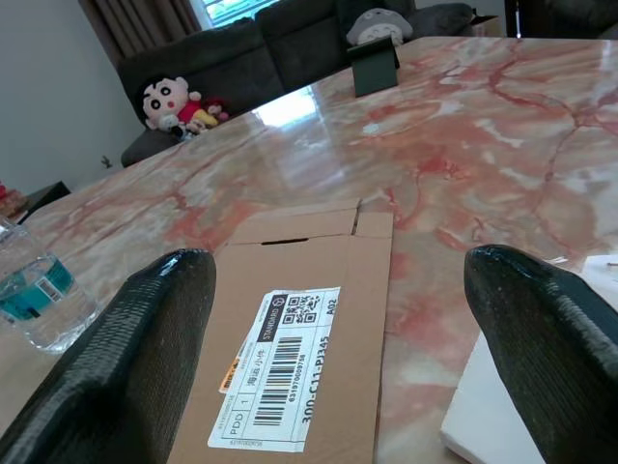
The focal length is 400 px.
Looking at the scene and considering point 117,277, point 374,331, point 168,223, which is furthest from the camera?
point 168,223

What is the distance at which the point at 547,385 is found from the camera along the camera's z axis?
0.227ft

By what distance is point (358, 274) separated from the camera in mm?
251

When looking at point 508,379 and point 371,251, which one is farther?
point 371,251

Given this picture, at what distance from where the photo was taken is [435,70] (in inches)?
22.61

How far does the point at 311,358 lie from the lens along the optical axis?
0.21m

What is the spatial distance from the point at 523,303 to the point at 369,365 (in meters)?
0.13

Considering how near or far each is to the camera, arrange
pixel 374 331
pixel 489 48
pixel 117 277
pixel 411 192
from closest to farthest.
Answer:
1. pixel 374 331
2. pixel 411 192
3. pixel 117 277
4. pixel 489 48

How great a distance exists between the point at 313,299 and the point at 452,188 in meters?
0.14

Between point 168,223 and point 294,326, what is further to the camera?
point 168,223

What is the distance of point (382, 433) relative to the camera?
0.557 ft

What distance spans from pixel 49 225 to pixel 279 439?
641 mm

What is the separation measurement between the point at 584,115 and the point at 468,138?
91 millimetres

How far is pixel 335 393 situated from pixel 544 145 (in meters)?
0.26

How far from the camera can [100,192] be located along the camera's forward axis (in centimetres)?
70.2

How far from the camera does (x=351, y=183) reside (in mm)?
373

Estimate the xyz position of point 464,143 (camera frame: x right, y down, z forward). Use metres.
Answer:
(0.139, -0.079, 0.355)

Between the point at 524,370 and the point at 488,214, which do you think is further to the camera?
the point at 488,214

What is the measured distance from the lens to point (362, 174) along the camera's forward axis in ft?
1.24

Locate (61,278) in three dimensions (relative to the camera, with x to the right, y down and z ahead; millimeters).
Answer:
(-193, 38, 299)

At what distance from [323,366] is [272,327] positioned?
0.05m

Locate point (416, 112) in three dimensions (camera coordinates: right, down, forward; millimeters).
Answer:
(123, -139, 461)

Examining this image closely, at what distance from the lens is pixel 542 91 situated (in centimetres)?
39.0
